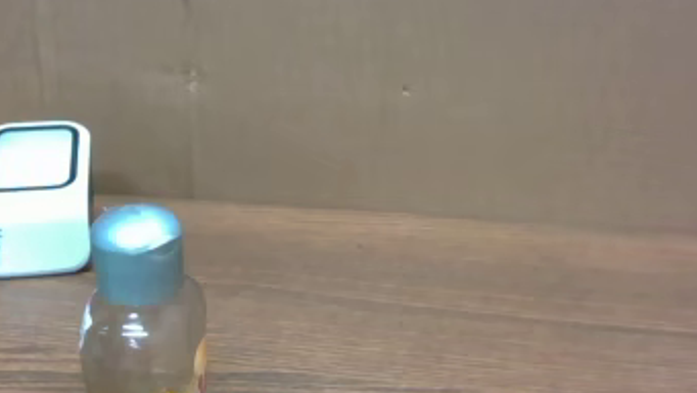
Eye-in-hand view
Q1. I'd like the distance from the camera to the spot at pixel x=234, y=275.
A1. 0.513 m.

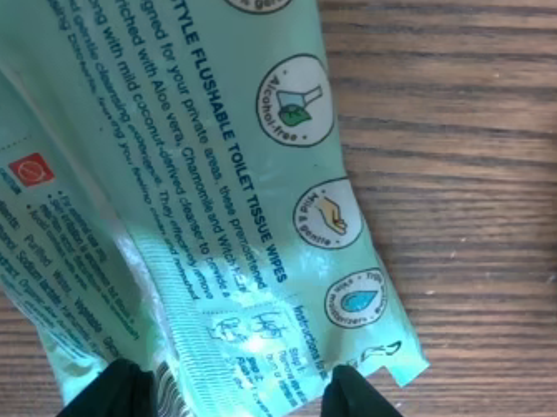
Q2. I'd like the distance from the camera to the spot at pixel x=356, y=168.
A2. 0.110 m.

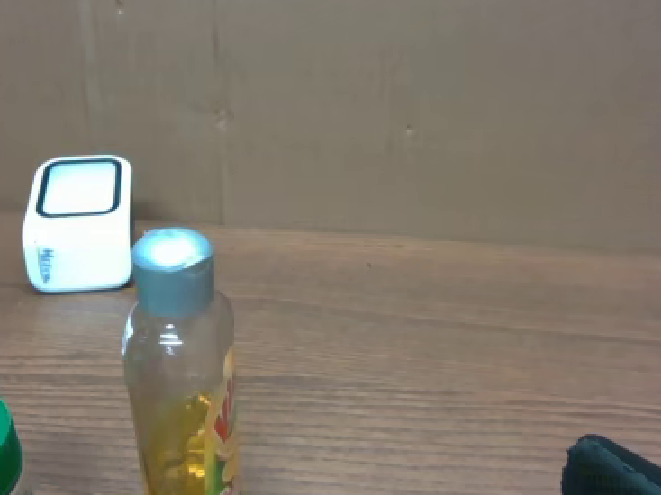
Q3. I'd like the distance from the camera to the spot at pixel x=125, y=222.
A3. 0.496 m.

